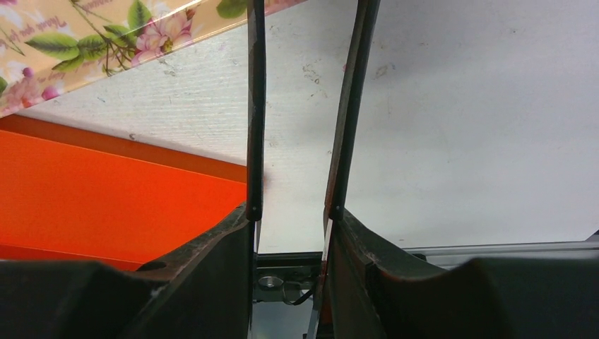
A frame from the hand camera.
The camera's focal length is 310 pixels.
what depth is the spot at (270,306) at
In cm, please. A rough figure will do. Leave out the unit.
45

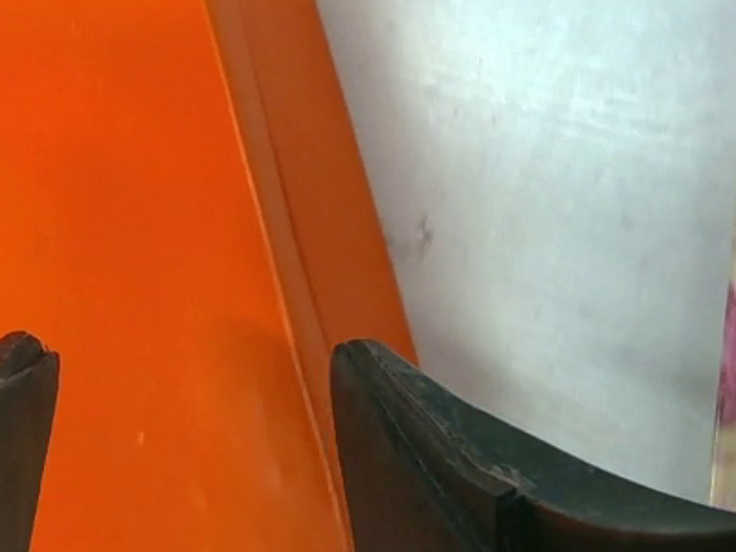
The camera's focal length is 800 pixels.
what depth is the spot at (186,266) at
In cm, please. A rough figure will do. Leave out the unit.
20

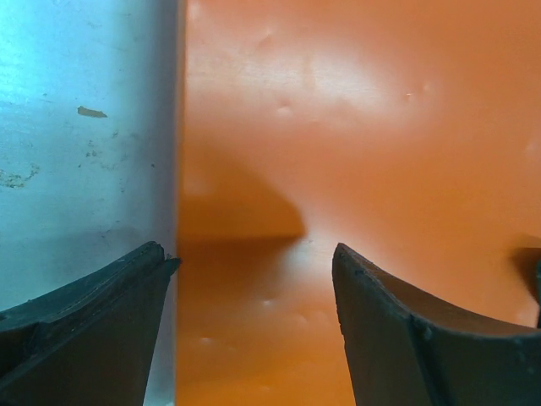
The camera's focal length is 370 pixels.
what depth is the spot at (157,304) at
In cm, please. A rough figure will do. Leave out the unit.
13

